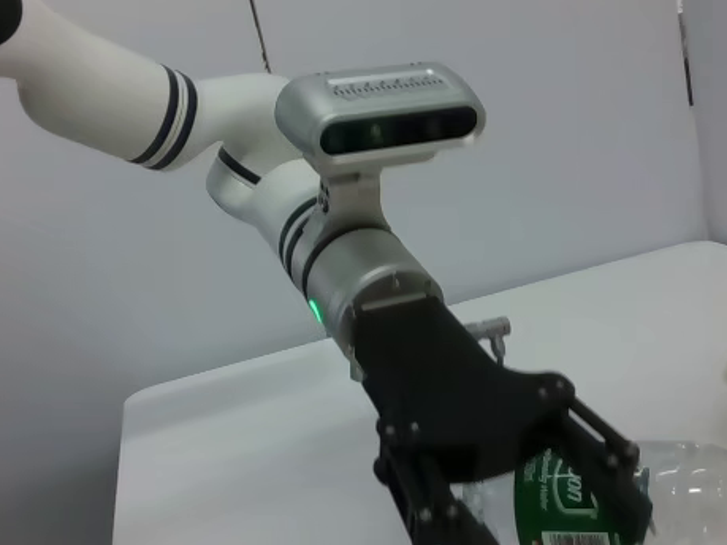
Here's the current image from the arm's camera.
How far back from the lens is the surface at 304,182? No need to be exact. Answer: Approx. 55 centimeters.
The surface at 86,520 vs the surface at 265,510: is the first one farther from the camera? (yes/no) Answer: Yes.
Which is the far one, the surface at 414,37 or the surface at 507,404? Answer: The surface at 414,37.
